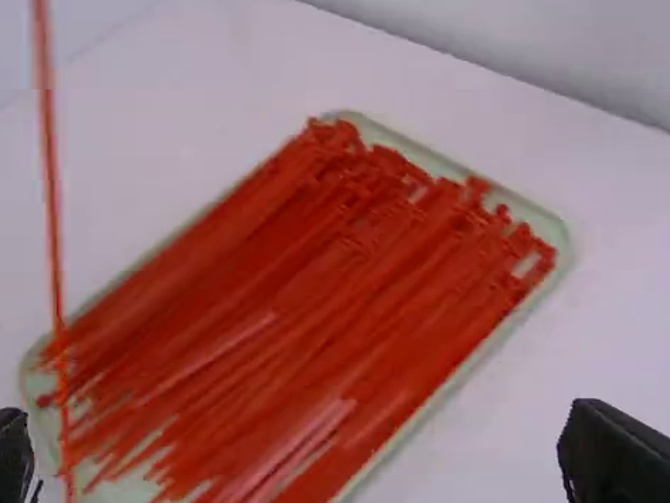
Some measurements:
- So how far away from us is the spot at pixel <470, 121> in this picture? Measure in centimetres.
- about 50 centimetres
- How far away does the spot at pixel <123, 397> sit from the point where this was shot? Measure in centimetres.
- about 40 centimetres
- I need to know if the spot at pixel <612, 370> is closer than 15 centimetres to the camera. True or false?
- false
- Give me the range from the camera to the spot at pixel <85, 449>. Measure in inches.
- about 15 inches
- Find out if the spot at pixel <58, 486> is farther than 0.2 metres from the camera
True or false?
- true
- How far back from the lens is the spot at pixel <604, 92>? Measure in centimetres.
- about 49 centimetres
